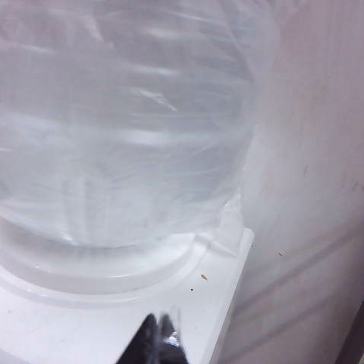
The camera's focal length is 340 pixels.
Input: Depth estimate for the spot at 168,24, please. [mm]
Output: 173 mm, roughly.
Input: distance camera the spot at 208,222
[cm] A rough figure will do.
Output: Roughly 28 cm from the viewpoint.
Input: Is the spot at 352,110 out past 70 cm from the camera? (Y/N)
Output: N.
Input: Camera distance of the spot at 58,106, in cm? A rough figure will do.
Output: The depth is 18 cm.
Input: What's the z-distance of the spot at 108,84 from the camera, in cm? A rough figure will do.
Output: Estimated at 18 cm.
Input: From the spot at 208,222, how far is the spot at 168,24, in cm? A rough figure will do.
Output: Somewhere around 16 cm.
